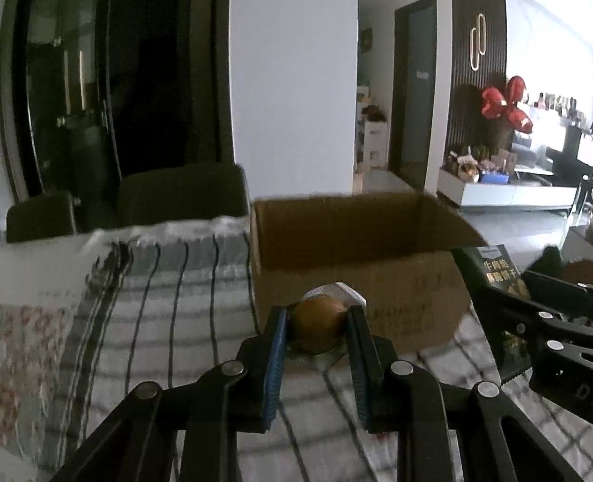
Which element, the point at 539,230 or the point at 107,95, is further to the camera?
the point at 539,230

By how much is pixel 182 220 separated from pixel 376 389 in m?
0.663

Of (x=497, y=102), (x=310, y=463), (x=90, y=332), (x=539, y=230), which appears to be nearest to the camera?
(x=310, y=463)

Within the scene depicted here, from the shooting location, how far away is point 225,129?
126.6 centimetres

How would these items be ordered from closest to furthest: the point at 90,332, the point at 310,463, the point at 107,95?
the point at 310,463, the point at 90,332, the point at 107,95

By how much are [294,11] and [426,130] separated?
203.4 centimetres

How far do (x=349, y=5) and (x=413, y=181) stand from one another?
227.7cm

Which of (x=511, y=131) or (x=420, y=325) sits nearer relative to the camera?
(x=420, y=325)

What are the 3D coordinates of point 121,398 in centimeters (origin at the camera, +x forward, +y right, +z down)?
(26.0, -21.2, 18.5)

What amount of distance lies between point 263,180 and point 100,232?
90.4 centimetres

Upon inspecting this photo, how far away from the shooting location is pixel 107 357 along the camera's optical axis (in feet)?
1.018

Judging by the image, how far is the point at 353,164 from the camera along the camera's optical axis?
1.524 meters

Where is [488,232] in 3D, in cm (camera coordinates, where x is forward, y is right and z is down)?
(205.9, 162.2, -7.7)

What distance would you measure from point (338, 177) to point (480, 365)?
128.2 centimetres

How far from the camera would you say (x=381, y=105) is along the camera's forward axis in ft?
11.030

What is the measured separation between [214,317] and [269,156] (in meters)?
1.103

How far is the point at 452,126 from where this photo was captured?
2121mm

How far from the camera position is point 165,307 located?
40.3cm

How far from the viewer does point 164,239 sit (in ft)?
1.920

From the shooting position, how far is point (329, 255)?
1.281ft

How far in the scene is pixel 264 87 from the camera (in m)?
1.189

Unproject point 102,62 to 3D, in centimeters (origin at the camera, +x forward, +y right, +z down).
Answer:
(105.4, -105.4, -94.1)

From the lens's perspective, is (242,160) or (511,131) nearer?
(242,160)
